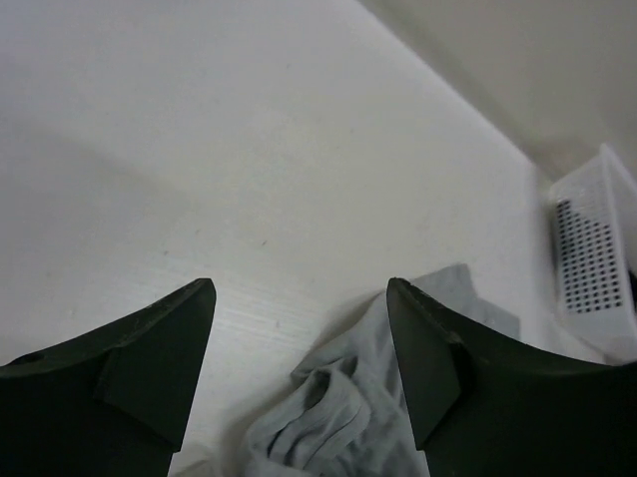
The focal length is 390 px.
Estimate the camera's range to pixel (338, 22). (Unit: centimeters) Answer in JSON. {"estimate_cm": 45.3}
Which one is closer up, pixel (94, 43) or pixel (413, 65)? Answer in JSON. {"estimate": "pixel (94, 43)"}
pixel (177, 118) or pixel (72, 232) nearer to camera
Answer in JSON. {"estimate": "pixel (72, 232)"}
